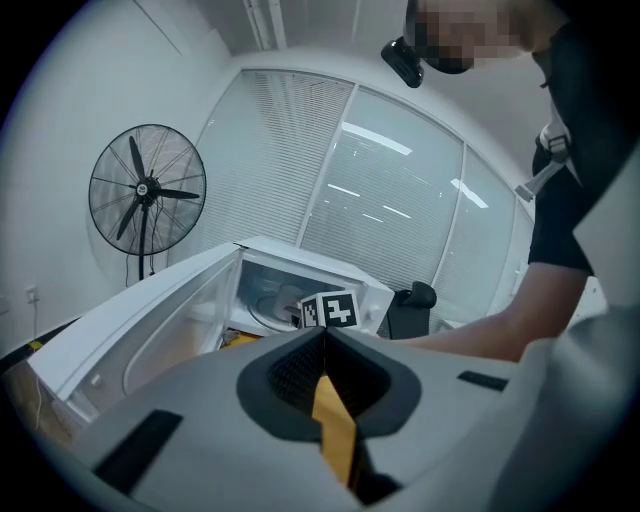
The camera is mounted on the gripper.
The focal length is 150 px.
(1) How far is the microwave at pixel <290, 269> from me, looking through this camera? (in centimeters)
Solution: 36.2cm
